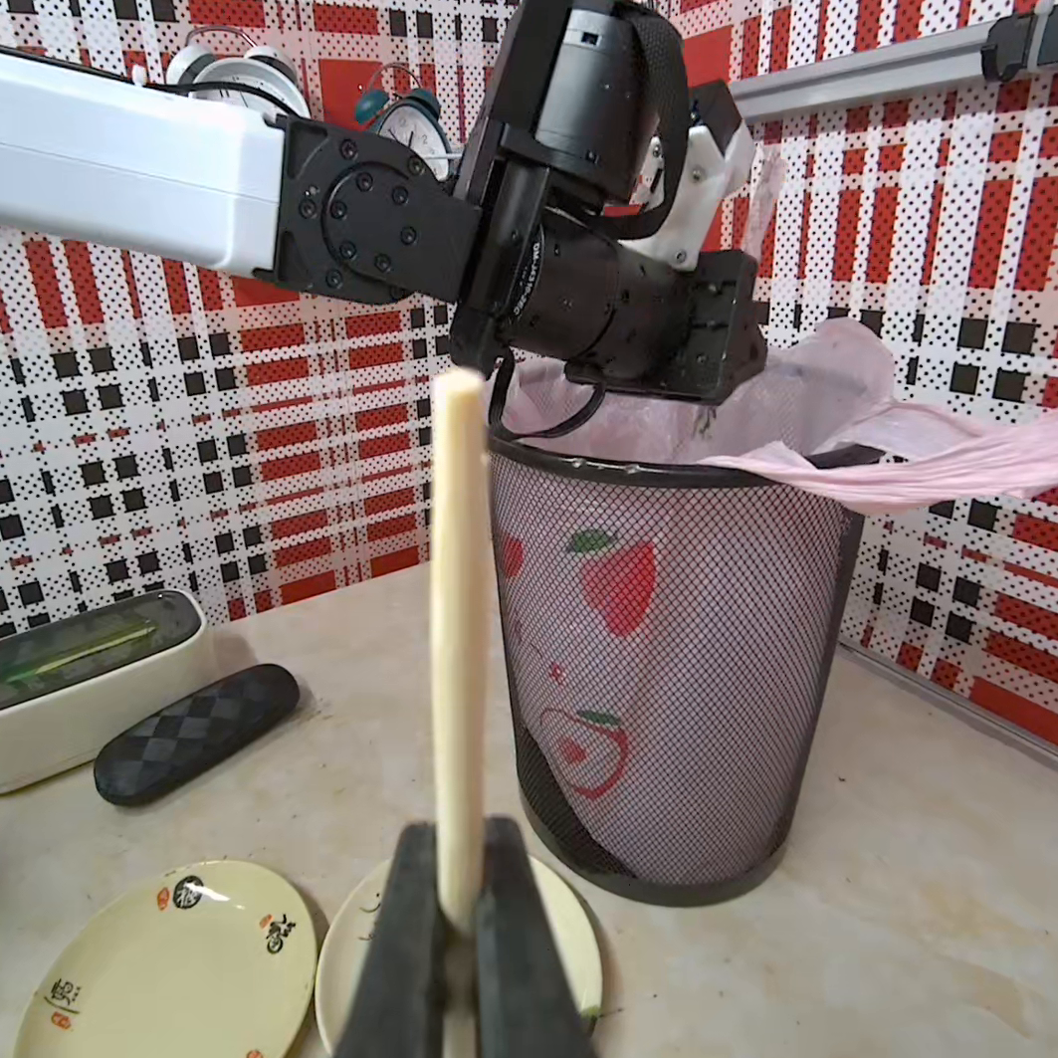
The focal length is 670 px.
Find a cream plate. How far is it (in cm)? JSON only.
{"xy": [163, 1017], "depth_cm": 36.0}
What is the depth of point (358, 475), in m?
0.813
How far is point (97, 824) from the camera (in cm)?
48.8
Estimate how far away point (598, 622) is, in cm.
34.7
